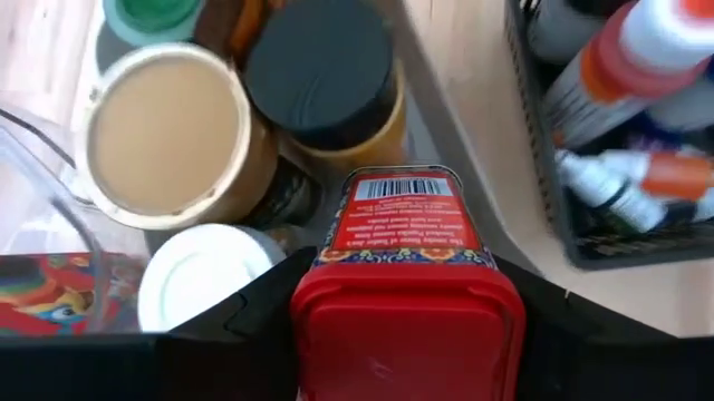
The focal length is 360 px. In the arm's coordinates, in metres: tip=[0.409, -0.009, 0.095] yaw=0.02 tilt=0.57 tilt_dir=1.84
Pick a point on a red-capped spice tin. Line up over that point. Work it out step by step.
Red-capped spice tin: at (407, 306)
Going straight down, the gripper lands at: (393, 266)
Error right in the picture ≈ 0.005 m
Error up in the picture ≈ -0.008 m
Picture right, in the arm's axes = (cos(yaw), sin(yaw)) = (cos(0.02), sin(0.02)) = (1.000, 0.020)
Picture up, in the arm's axes = (-sin(yaw), cos(yaw)) = (-0.020, 1.000)
Move = error right × picture right + error up × picture up = 0.005 × (1.000, 0.020) + (-0.008) × (-0.020, 1.000) = (0.005, -0.008) m
Target = tip + move = (0.409, -0.009) + (0.005, -0.008) = (0.414, -0.017) m
Length of the move = √(0.005² + (-0.008)²) = 0.009 m
Lined up before the move (within 0.02 m)? 0.009 < 0.02, so yes
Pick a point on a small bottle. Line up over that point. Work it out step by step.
Small bottle: at (600, 187)
Going straight down, the gripper lands at: (393, 266)
Error right in the picture ≈ 0.090 m
Error up in the picture ≈ 0.036 m
Picture right, in the arm's axes = (cos(yaw), sin(yaw)) = (cos(0.02), sin(0.02)) = (1.000, 0.020)
Picture up, in the arm's axes = (-sin(yaw), cos(yaw)) = (-0.020, 1.000)
Move = error right × picture right + error up × picture up = 0.090 × (1.000, 0.020) + 0.036 × (-0.020, 1.000) = (0.089, 0.038) m
Target = tip + move = (0.409, -0.009) + (0.089, 0.038) = (0.498, 0.029) m
Length of the move = √(0.089² + 0.038²) = 0.097 m
Lined up before the move (within 0.02 m)? 0.097 ≥ 0.02, so no
